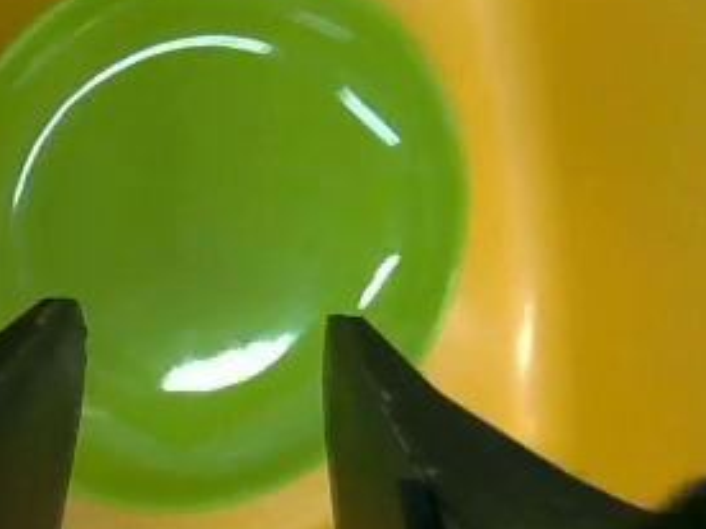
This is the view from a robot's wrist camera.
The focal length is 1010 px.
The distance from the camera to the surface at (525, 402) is 13.6 inches.
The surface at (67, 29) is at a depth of 9.1 inches.
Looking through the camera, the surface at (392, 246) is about 11.7 inches away.
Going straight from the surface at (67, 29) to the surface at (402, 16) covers 3.9 inches.
